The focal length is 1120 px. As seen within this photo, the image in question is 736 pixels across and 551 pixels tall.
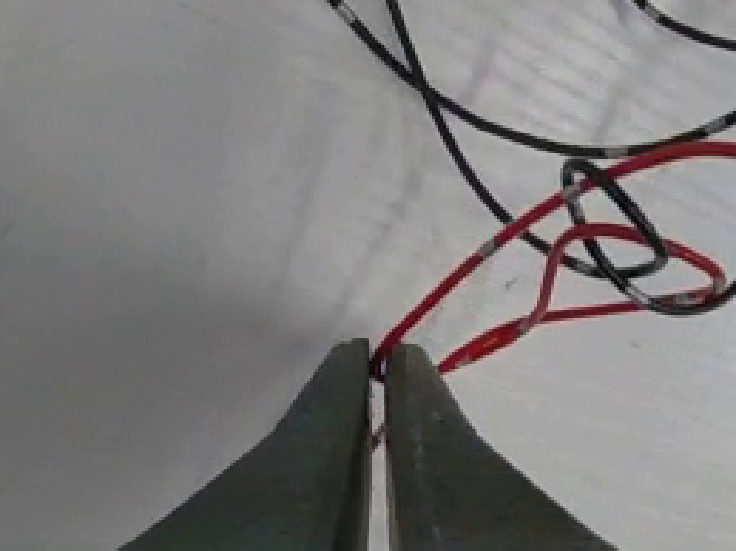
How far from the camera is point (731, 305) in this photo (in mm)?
178

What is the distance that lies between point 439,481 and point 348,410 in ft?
0.07

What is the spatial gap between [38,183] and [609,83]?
0.274 ft

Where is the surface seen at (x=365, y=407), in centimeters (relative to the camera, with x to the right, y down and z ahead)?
(-0.1, 1.5, 12.5)

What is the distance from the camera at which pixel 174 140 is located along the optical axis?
0.503 ft

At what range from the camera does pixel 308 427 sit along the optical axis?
11.0cm

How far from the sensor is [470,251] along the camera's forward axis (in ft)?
0.55

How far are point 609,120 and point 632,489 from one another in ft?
0.20

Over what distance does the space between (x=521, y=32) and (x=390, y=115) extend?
2.3 cm

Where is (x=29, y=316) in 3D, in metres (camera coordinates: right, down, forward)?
(-0.048, 0.006, 0.155)

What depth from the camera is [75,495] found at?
163 millimetres

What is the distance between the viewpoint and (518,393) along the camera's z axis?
0.572ft

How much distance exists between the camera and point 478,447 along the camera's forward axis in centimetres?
10.3

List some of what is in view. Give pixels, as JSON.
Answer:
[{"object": "black wire", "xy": [623, 254]}]

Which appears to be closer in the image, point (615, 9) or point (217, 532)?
point (217, 532)

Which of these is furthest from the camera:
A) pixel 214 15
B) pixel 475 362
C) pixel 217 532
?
pixel 475 362

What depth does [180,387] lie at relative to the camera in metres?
0.16
